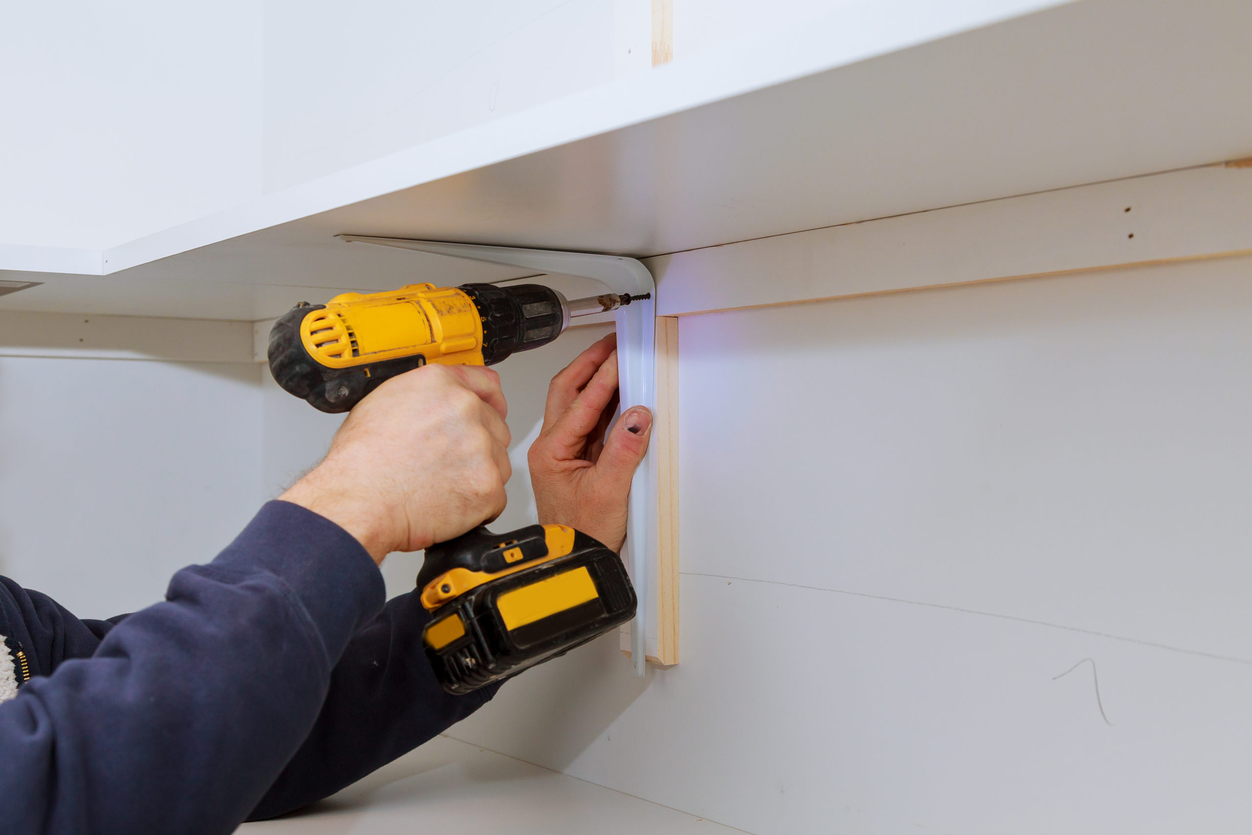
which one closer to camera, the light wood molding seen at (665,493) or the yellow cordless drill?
yellow cordless drill
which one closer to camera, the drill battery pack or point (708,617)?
drill battery pack
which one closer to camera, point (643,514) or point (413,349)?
point (413,349)
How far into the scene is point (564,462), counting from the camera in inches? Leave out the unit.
26
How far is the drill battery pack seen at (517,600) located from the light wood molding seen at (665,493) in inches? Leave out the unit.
6
